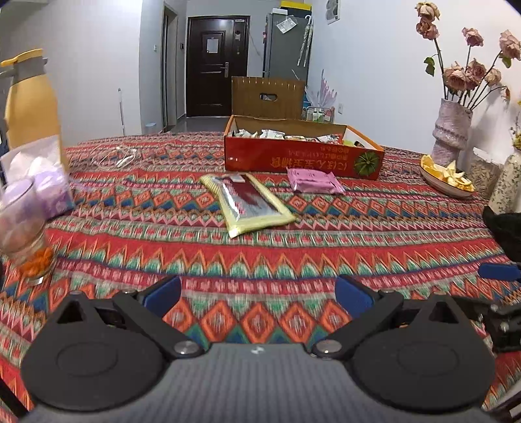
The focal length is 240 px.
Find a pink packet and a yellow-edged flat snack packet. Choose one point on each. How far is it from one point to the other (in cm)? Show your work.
Pink packet: at (314, 182), depth ~ 39.9 cm
Yellow-edged flat snack packet: at (247, 201), depth ~ 34.2 cm
Offset across the image ~ 11.5 cm
Depth offset = 39.9 - 34.2 = 5.7 cm
Total distance = sqrt(offset across the image**2 + depth offset**2) = sqrt(11.5**2 + 5.7**2) = 12.8 cm
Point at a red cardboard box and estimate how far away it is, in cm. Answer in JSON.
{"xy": [299, 159], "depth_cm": 44.7}
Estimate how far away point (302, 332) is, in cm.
19.1
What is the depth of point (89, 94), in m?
2.100
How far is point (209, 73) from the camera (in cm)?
400.6
